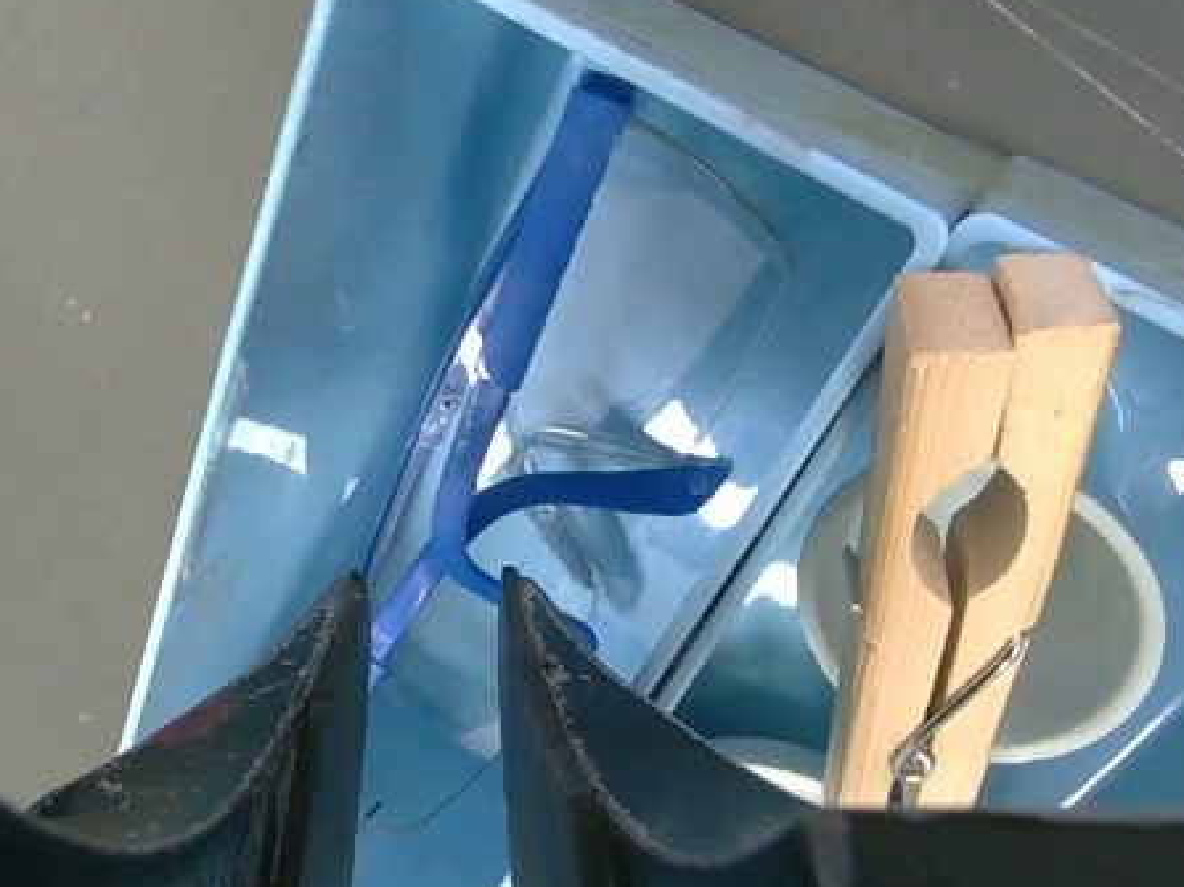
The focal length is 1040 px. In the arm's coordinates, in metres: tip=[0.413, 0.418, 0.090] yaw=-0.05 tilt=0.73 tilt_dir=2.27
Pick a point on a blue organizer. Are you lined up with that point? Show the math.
Blue organizer: at (446, 54)
Spot straight below the gripper: (572, 496)
Error right in the image ≈ -0.011 m
Error up in the image ≈ 0.074 m
Image right, in the arm's axes = (cos(yaw), sin(yaw)) = (cos(-0.05), sin(-0.05)) = (0.999, -0.050)
Image up, in the arm's axes = (-sin(yaw), cos(yaw)) = (0.050, 0.999)
Move = error right * image right + error up * image up = -0.011 * (0.999, -0.050) + 0.074 * (0.050, 0.999) = (-0.007, 0.074) m
Target = tip + move = (0.413, 0.418) + (-0.007, 0.074) = (0.406, 0.492) m
Length of the move = sqrt((-0.007)^2 + 0.074^2) = 0.074 m
Lined up (within 0.02 m)? 0.074 >= 0.02, so no
